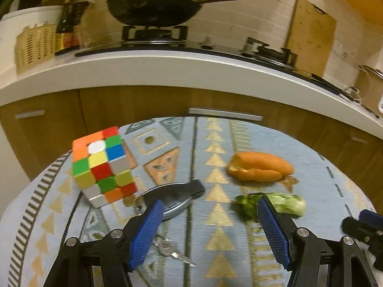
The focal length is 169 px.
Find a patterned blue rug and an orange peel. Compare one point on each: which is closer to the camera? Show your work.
Patterned blue rug: pixel (219, 249), depth: about 13.9 cm
Orange peel: pixel (259, 166), depth: about 19.3 cm
Comparison: 13.9 < 19.3
Closer: patterned blue rug
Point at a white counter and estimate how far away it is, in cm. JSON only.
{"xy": [184, 69], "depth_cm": 23.5}
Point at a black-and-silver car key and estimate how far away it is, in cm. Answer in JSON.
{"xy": [173, 198], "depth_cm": 15.8}
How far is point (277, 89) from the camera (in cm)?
27.6
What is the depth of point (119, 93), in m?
0.252
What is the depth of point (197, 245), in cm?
14.0
